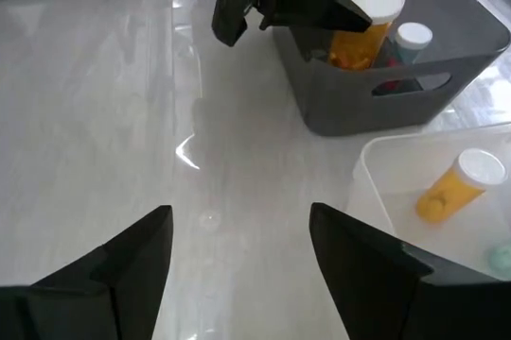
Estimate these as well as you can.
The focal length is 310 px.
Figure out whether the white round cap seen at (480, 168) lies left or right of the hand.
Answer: To center on the white round cap seen at (480, 168), the arm must translate right.
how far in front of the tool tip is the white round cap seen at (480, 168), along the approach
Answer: The axial distance from the jaws to the white round cap seen at (480, 168) is 7.4cm.
